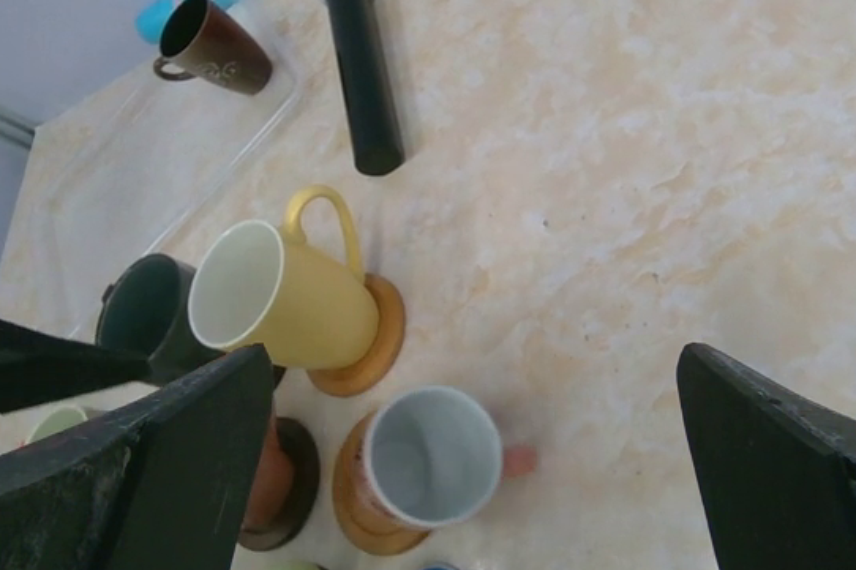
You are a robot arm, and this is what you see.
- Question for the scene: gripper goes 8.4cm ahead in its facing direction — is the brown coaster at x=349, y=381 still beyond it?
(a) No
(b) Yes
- b
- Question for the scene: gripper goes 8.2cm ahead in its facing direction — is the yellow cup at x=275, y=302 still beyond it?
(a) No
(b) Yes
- b
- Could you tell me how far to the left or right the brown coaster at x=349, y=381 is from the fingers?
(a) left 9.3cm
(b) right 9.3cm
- a
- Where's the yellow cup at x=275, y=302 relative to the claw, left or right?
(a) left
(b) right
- a
